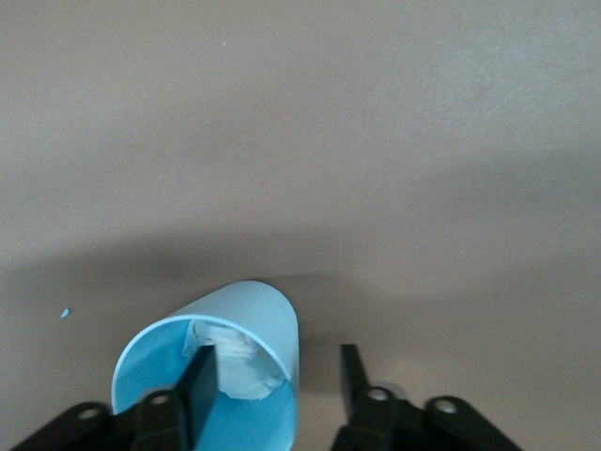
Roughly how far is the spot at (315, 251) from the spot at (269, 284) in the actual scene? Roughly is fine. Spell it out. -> Thirty-three millimetres.
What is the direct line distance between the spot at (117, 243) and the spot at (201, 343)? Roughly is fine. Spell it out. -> Ninety millimetres.
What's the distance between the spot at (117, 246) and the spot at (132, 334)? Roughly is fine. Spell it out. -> Fifty-five millimetres.
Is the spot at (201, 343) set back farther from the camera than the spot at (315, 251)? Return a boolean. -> False
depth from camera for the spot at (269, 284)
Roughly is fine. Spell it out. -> Two hundred twelve millimetres.
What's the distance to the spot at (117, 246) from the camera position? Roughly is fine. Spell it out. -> Two hundred seventeen millimetres.
